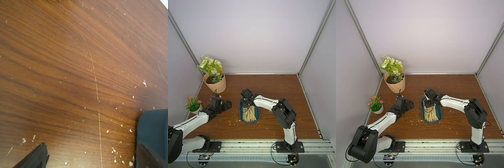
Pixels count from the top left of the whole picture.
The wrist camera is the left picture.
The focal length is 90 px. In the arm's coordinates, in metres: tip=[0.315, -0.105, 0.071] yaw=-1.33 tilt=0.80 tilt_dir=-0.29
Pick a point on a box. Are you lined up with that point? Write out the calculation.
Box: pixel (150, 130)
Going straight down, the gripper lands at: (74, 132)
Gap right in the picture ≈ 0.122 m
Gap up in the picture ≈ -0.002 m
Picture right, in the arm's axes = (cos(yaw), sin(yaw)) = (cos(-1.33), sin(-1.33)) = (0.238, -0.971)
Picture up, in the arm's axes = (-sin(yaw), cos(yaw)) = (0.971, 0.238)
Move = gap right × picture right + gap up × picture up = 0.122 × (0.238, -0.971) + (-0.002) × (0.971, 0.238) = (0.027, -0.119) m
Goal = tip + move = (0.315, -0.105) + (0.027, -0.119) = (0.342, -0.224) m
Distance to move = √(0.027² + (-0.119)²) = 0.122 m
Lined up (within 0.02 m)? 0.122 ≥ 0.02, so no
